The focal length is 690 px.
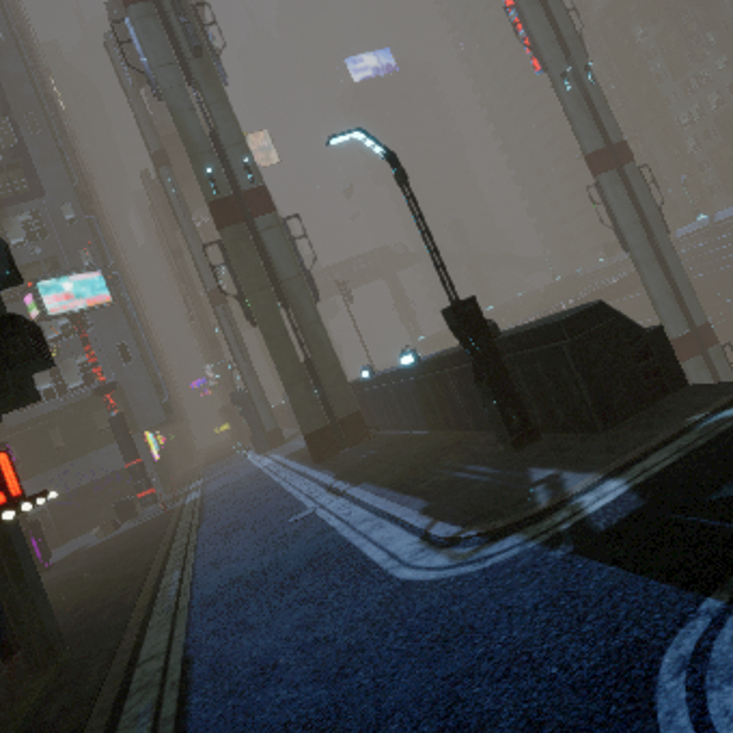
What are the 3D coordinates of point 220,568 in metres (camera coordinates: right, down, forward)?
(-2.80, 3.94, 15.19)

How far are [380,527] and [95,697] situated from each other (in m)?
4.53

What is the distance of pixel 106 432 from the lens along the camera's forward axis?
4538 centimetres

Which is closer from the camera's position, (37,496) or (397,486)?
(37,496)

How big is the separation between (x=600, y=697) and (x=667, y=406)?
7.23 m

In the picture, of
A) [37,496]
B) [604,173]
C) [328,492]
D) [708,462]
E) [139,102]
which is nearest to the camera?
[708,462]

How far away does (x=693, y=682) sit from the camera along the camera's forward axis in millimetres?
4463

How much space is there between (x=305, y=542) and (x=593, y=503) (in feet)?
22.6

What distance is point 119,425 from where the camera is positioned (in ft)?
114

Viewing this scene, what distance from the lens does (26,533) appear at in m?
30.6

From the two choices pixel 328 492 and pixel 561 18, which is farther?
pixel 561 18

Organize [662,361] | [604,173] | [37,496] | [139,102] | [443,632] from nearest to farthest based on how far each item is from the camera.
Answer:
1. [443,632]
2. [662,361]
3. [37,496]
4. [604,173]
5. [139,102]

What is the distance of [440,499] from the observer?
1215cm

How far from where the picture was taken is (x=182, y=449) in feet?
239

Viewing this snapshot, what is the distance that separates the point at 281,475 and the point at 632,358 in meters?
17.8

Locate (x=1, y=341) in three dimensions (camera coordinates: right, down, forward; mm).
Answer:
(-4562, -403, 9513)

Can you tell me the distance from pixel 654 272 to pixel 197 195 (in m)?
57.8

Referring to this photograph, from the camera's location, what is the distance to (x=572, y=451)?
36.4 ft

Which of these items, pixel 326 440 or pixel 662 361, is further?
pixel 326 440

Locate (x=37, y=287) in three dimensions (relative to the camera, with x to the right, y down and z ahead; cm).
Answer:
(-1464, -385, 3336)

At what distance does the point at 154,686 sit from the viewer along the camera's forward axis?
9749mm

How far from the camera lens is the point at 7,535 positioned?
1283 centimetres

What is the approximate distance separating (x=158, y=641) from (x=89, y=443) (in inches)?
1411
